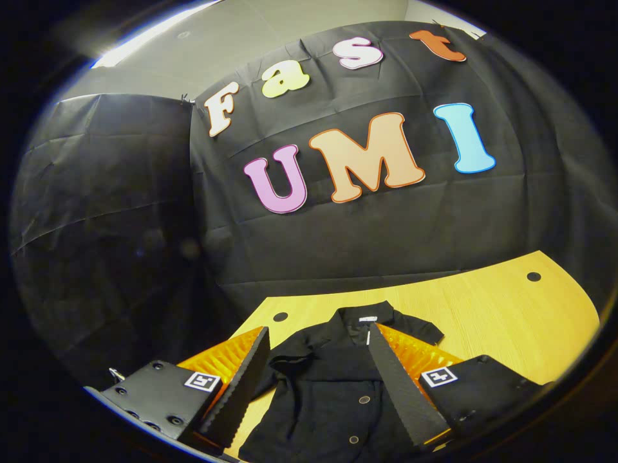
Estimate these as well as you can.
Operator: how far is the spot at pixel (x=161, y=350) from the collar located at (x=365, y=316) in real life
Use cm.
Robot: 99.1 centimetres.
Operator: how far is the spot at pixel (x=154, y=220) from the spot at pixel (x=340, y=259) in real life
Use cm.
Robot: 87.9 centimetres.
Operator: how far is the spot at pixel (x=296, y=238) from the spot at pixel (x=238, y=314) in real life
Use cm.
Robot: 71.9 centimetres.
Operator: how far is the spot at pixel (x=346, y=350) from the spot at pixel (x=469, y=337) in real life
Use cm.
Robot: 28.9 centimetres.
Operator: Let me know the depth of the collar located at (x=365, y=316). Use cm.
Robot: 49.9 centimetres.
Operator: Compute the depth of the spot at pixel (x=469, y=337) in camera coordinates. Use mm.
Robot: 287 millimetres.
